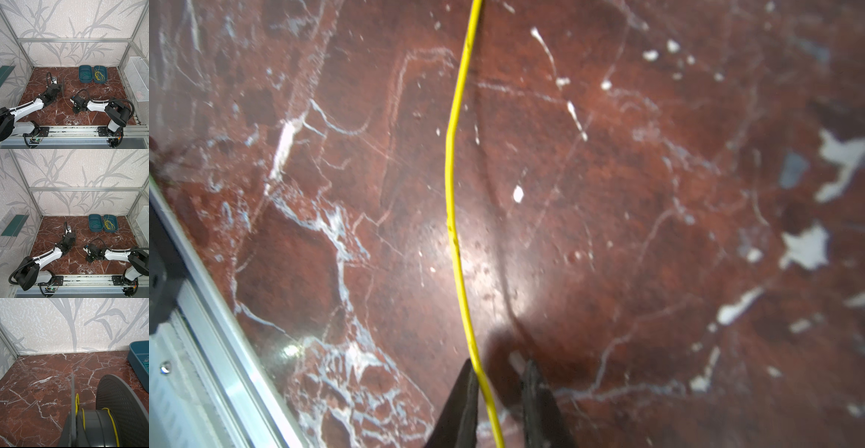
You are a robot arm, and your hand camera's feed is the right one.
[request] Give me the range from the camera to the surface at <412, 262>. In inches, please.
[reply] 4.5 inches
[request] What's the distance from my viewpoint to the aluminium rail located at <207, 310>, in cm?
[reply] 17.7 centimeters
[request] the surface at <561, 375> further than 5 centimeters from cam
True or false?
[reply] true
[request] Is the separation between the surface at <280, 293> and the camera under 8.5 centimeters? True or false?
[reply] false
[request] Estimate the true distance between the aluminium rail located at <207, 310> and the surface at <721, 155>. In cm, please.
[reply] 30.0 centimeters
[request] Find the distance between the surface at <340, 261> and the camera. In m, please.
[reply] 0.131 meters
